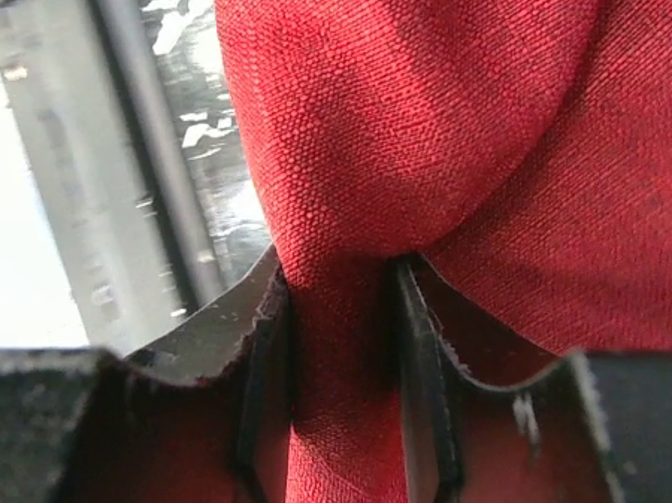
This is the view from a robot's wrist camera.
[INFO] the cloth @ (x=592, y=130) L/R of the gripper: Right
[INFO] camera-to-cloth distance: 4 inches
